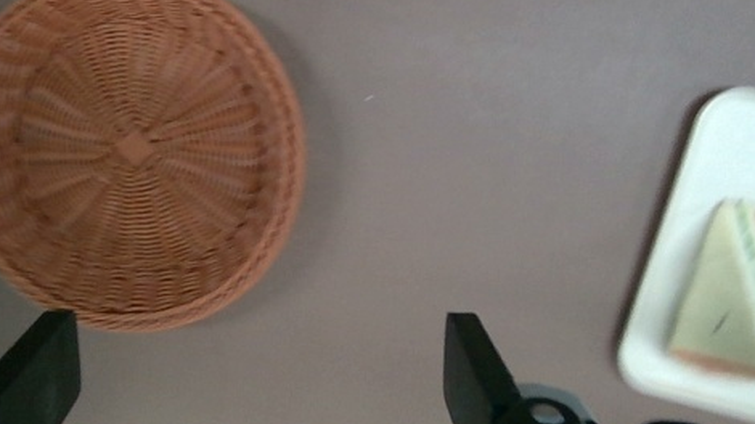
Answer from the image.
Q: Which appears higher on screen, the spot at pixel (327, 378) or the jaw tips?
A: the jaw tips
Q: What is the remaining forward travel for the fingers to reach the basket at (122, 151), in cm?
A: 36.9 cm
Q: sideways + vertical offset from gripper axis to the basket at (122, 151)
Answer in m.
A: 0.148 m to the left, 0.034 m down
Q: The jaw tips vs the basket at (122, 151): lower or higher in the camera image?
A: lower
